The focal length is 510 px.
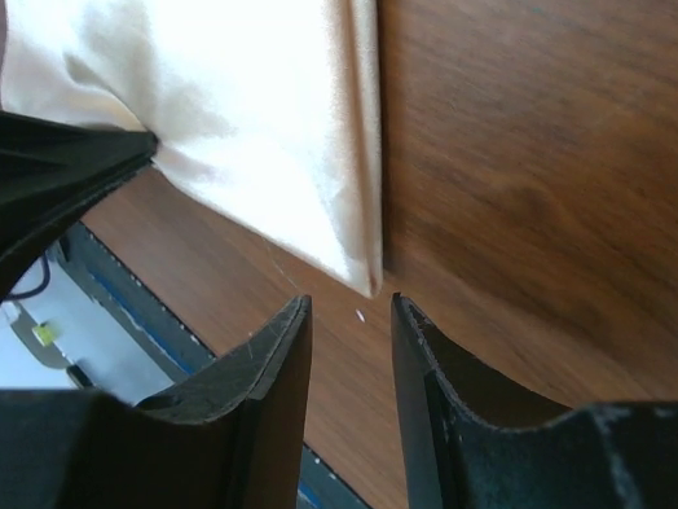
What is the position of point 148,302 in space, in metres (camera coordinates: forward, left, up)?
(0.406, 0.150, -0.038)

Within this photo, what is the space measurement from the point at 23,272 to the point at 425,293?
171 millimetres

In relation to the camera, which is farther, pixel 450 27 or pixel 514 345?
pixel 514 345

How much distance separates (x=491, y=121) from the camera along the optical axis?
0.401 feet

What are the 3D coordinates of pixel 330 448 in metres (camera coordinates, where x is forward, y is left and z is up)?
(0.307, 0.005, -0.116)

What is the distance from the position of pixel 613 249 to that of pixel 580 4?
5.5cm

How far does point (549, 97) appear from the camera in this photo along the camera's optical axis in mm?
110

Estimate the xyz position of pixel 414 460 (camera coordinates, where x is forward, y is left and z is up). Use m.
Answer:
(0.095, -0.014, -0.038)

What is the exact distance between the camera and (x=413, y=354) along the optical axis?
3.88 inches

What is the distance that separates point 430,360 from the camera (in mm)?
93

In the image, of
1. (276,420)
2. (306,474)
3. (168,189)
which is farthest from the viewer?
(306,474)

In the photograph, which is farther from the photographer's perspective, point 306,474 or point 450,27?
point 306,474

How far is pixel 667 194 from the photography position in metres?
0.103

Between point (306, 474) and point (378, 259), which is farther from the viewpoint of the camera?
point (306, 474)

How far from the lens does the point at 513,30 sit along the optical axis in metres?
0.107

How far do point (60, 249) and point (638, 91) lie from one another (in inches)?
20.04

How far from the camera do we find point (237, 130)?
0.638ft

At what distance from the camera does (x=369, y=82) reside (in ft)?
0.452

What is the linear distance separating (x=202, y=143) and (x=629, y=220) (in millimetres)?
167

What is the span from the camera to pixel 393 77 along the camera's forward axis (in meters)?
0.136

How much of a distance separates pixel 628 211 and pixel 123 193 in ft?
0.966

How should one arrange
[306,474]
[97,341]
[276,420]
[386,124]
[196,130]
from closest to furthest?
[276,420], [386,124], [196,130], [306,474], [97,341]
